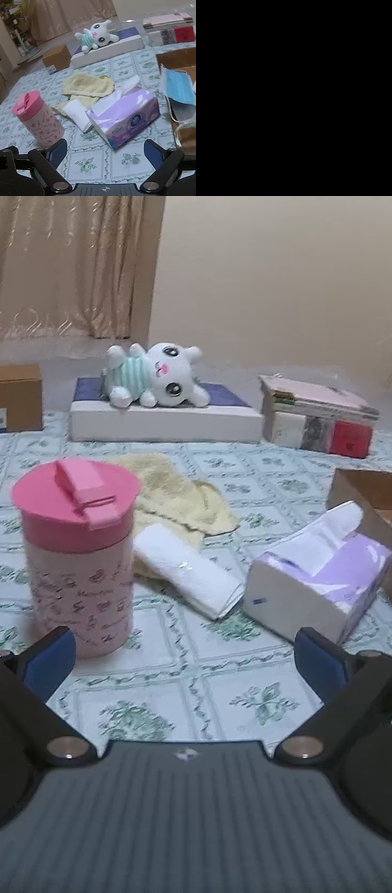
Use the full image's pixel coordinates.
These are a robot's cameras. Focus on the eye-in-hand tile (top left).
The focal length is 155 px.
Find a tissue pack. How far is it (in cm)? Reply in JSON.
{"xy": [124, 115], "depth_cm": 28.6}
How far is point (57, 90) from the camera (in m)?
0.619
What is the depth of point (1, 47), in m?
1.503
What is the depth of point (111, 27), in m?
0.667
